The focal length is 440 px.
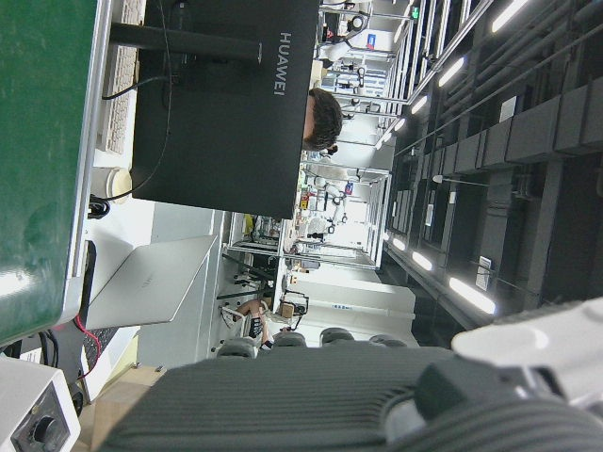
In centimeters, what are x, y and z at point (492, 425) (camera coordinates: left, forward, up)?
(-2.7, 6.2, -2.8)

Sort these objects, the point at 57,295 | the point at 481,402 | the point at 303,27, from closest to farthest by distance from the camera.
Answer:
the point at 481,402
the point at 57,295
the point at 303,27

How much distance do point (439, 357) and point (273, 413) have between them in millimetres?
40

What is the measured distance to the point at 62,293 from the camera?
0.358 metres

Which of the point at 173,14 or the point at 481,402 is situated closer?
the point at 481,402

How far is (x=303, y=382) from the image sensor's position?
85 mm

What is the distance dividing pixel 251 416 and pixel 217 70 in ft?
2.523

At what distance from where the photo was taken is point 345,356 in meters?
0.096

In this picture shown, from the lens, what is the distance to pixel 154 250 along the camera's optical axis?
3.167ft

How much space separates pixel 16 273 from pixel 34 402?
17.4cm

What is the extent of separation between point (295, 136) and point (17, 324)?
54.1cm

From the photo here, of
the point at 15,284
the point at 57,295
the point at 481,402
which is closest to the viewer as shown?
the point at 481,402

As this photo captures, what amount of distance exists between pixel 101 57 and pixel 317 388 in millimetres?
360

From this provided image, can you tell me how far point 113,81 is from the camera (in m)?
0.773

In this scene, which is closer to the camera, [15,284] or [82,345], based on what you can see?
[15,284]

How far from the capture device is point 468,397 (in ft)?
0.222

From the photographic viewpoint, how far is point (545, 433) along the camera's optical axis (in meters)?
0.060

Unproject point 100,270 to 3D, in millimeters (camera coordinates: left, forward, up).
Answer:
(400, 862, -82)

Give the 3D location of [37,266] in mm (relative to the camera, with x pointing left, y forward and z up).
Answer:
(195, 319, -27)

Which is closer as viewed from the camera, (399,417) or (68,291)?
(399,417)

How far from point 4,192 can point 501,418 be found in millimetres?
308

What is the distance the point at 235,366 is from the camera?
3.62 inches

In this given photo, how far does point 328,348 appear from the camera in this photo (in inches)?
4.03
